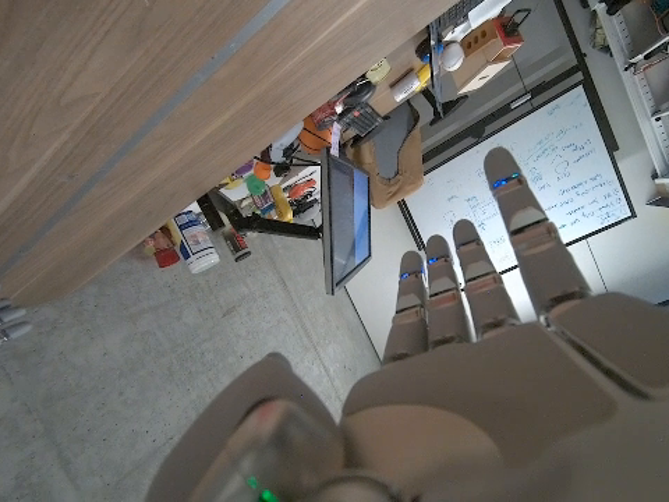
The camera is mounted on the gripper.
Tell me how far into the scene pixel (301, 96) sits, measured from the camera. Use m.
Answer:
0.58 metres
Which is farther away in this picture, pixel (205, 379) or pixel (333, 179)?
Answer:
pixel (205, 379)
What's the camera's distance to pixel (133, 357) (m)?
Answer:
1.09 metres
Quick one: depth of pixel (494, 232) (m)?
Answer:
1.92 metres
